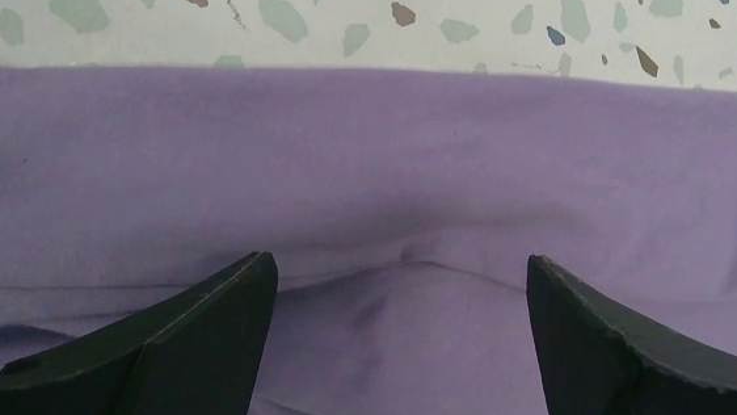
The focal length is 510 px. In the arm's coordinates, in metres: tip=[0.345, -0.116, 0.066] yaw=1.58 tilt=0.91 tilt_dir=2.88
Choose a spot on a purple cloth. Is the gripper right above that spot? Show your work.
Purple cloth: pixel (400, 193)
Going straight down, the gripper lands at: (358, 246)
Error right in the picture ~ 0.017 m
Error up in the picture ~ 0.021 m
Picture right, in the arm's axes = (cos(yaw), sin(yaw)) = (cos(1.58), sin(1.58)) = (-0.009, 1.000)
Picture up, in the arm's axes = (-sin(yaw), cos(yaw)) = (-1.000, -0.009)
Move = error right * picture right + error up * picture up = 0.017 * (-0.009, 1.000) + 0.021 * (-1.000, -0.009) = (-0.021, 0.017) m
Target = tip + move = (0.345, -0.116) + (-0.021, 0.017) = (0.324, -0.099) m
Length of the move = sqrt((-0.021)**2 + 0.017**2) = 0.027 m
Lined up (within 0.02 m)? 0.027 >= 0.02, so no
